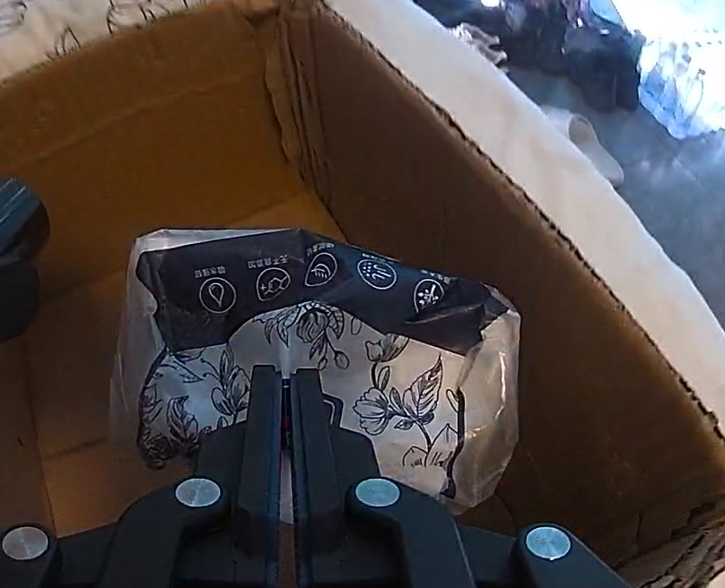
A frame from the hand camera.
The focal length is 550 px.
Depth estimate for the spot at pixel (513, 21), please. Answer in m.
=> 1.431 metres.
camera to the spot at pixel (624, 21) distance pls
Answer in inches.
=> 61.3 inches.
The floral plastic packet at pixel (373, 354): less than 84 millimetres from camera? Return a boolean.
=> False
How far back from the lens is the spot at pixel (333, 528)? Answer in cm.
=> 7.7 centimetres.
